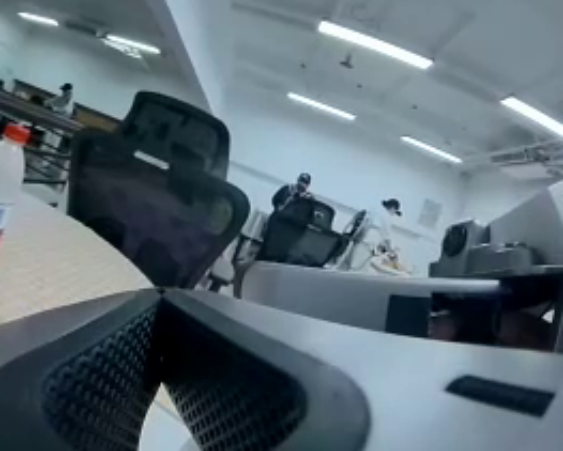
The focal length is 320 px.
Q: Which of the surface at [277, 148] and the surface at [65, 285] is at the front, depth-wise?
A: surface at [65, 285]
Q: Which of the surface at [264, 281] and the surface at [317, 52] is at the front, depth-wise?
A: surface at [264, 281]
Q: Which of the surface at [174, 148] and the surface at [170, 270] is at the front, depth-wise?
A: surface at [174, 148]
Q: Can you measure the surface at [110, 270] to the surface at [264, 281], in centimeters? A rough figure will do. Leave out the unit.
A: 59
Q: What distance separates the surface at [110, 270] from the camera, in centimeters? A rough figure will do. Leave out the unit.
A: 62
